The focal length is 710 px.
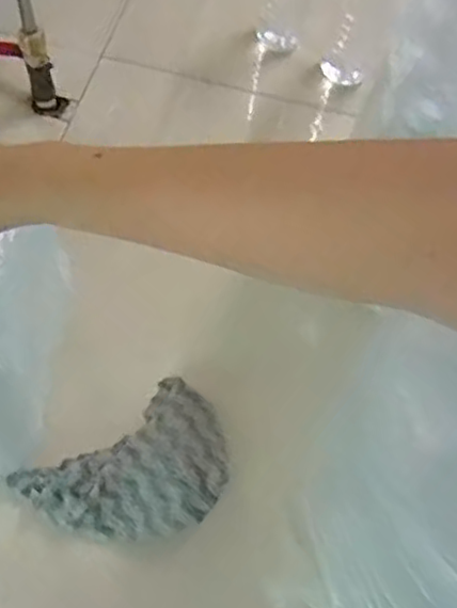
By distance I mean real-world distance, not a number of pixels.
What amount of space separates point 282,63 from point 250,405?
1.582 feet

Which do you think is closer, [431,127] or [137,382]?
[431,127]

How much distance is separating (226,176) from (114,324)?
0.38 metres

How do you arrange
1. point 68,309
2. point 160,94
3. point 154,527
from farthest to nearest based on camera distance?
1. point 160,94
2. point 68,309
3. point 154,527

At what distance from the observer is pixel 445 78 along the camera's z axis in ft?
2.04

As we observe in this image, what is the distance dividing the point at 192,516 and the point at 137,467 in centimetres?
5.8

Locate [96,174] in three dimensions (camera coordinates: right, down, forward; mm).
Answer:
(-62, -61, 329)

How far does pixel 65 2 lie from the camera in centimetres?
122.8

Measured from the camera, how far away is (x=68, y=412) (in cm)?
64.2

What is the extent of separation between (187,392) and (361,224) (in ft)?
1.18

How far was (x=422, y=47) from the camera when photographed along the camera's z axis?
619mm

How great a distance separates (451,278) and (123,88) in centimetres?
70.8

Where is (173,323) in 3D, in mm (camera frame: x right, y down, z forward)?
(-52, 18, 672)

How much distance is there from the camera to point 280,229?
0.31m

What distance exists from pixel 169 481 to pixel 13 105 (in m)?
0.49

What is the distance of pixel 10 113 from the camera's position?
801 millimetres

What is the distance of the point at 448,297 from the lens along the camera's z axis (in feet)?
0.92

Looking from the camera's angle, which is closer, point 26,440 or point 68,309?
point 26,440

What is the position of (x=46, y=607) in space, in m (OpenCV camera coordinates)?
(-0.138, 0.230, 0.545)

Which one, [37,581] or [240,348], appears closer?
[37,581]

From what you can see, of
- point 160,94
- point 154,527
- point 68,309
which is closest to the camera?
point 154,527

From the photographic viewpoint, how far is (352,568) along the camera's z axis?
50.8 cm

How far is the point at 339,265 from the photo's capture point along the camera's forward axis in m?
0.30
